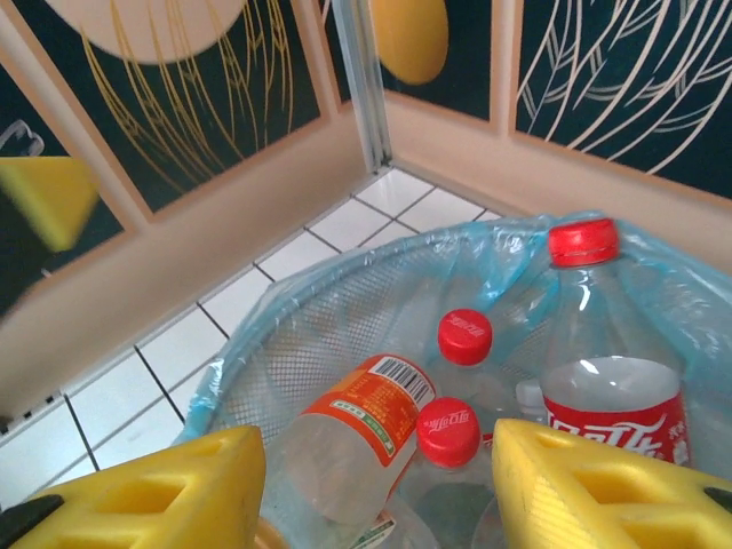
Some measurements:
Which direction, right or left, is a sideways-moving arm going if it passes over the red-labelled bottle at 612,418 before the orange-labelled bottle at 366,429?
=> left
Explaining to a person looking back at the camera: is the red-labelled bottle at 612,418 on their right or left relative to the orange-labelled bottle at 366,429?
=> left
